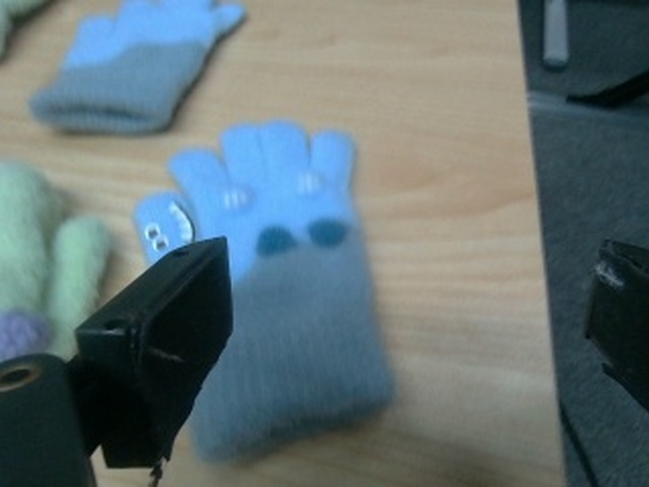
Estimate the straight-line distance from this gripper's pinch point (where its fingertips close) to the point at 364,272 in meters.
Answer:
0.04

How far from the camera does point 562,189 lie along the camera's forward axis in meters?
0.99

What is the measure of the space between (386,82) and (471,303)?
0.13 m

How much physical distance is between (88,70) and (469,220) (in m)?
0.19

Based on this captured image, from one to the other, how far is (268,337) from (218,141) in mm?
111

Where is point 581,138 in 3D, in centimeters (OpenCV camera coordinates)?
(67.3, -27.4, 109.4)

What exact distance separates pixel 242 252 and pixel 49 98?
0.12 metres

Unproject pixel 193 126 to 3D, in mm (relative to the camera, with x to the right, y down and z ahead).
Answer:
(-60, -54, 210)

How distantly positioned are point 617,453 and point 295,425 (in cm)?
78.5

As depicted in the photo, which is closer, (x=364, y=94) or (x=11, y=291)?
(x=11, y=291)

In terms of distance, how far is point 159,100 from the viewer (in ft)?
0.65

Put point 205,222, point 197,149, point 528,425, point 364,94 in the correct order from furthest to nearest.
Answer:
point 364,94
point 197,149
point 205,222
point 528,425

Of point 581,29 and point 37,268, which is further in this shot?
point 581,29

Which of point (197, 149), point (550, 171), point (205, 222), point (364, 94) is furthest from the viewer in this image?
point (550, 171)

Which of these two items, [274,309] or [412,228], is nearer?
[274,309]

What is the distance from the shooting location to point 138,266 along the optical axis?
0.540 ft

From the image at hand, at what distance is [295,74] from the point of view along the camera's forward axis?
233 millimetres

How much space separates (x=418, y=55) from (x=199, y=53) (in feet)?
0.38

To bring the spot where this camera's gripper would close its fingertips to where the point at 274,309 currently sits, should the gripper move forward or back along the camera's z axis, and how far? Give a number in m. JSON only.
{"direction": "forward", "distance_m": 0.022}

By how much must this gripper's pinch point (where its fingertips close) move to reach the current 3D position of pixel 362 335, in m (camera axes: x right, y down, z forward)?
(-0.008, 0.021, 0.022)

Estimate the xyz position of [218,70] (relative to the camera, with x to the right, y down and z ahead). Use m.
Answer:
(-0.055, -0.091, 0.237)

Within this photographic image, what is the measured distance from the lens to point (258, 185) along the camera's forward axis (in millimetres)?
173

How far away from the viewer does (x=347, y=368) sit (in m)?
0.13

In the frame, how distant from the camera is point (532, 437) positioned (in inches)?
4.84

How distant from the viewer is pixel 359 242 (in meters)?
0.15

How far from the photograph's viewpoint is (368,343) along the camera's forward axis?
0.433 ft

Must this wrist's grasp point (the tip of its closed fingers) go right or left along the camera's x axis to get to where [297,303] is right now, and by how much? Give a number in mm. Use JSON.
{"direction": "left", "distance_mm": 27}
